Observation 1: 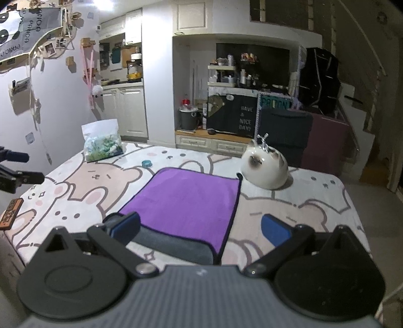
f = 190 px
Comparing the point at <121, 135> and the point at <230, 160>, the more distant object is the point at <121, 135>.
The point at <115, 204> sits 50.5 cm from the camera.
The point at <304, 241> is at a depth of 7.1 cm.
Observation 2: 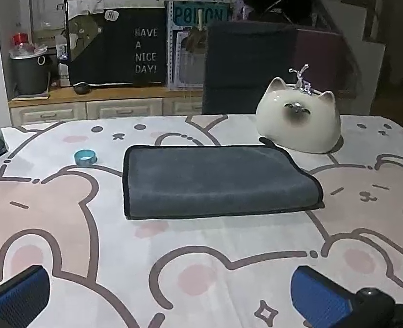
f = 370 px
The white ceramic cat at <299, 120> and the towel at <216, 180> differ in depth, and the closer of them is the towel.
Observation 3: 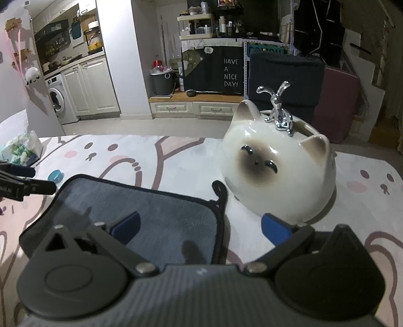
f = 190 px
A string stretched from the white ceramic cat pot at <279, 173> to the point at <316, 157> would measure 4.4 cm.
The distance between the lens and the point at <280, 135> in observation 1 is 122.2 cm.
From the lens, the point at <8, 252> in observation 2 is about 42.4 cm away.
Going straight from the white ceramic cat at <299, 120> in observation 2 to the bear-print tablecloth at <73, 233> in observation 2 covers 45.3 cm.
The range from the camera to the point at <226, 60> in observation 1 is 192.9 cm.
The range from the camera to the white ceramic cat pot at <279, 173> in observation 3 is 18.5 cm.
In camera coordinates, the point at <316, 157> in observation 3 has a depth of 16.7 cm.
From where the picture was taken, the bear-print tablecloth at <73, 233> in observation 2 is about 46.7 cm away.
